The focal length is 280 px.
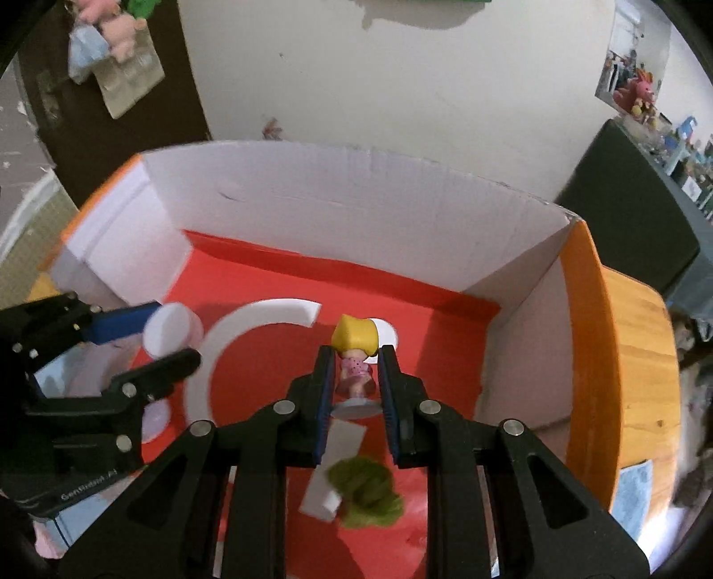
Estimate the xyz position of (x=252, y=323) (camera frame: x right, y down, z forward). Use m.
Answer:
(-0.072, 0.028, 0.187)

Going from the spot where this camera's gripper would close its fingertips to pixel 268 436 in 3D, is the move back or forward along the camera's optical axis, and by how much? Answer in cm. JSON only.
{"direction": "back", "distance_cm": 6.5}

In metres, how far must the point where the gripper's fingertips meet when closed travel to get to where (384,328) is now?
0.056

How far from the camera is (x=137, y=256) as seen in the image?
0.165m

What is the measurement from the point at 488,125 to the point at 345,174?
103.3cm

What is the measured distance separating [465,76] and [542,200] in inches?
38.10

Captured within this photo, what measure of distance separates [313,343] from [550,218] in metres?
0.157

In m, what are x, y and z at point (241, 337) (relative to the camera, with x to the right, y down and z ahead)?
(-0.080, 0.038, 0.181)

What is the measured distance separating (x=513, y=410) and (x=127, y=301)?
0.881ft

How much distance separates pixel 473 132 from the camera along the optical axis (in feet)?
2.890

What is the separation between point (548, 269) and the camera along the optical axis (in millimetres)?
119

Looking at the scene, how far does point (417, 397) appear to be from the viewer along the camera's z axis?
0.278ft

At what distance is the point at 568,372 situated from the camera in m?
0.079

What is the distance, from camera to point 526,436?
58mm

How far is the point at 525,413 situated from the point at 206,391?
0.625 ft

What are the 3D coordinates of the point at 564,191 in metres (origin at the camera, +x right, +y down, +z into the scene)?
(0.930, -0.409, 0.899)

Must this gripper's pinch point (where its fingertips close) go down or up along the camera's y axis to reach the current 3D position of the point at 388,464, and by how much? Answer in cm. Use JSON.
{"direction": "down", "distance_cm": 6.7}

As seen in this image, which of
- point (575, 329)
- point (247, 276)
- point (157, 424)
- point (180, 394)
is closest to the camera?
point (575, 329)

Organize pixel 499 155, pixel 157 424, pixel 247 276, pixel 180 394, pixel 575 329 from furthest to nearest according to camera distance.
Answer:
1. pixel 499 155
2. pixel 247 276
3. pixel 180 394
4. pixel 157 424
5. pixel 575 329

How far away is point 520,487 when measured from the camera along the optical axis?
42 millimetres

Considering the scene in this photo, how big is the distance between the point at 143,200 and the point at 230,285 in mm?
101

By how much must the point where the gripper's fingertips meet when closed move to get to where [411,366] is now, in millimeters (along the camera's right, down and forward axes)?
(35, 16, 38)

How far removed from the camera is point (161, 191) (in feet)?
0.550

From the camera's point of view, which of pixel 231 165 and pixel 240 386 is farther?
pixel 240 386

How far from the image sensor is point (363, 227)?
5.94 inches

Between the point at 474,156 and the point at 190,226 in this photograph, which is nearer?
the point at 190,226

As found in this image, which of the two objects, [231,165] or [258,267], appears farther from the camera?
[258,267]
